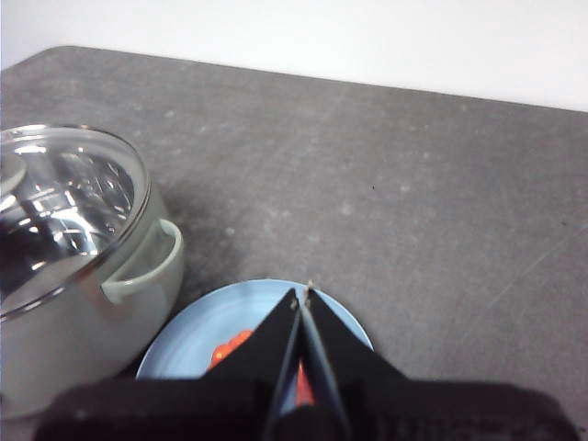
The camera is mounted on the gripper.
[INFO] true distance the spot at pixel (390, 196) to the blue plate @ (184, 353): 12.2 inches
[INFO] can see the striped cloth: No
